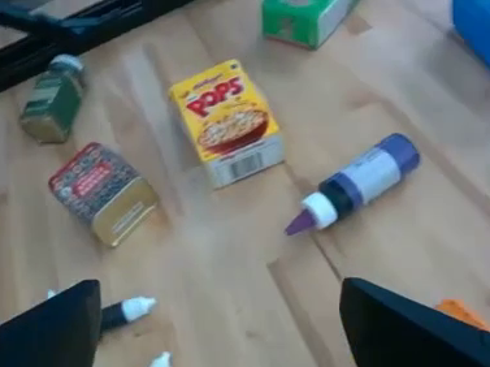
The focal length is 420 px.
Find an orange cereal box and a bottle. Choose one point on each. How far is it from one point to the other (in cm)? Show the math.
Orange cereal box: at (229, 122), depth ~ 37.7 cm
Bottle: at (385, 164), depth ~ 32.4 cm
Difference across the image ~ 12.4 cm
Depth difference = 37.7 - 32.4 = 5.3 cm
Straight-line distance = sqrt(difference across the image**2 + depth difference**2) = sqrt(12.4**2 + 5.3**2) = 13.5 cm
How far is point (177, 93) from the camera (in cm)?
42.2
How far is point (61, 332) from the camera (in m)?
0.082
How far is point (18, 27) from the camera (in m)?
0.538
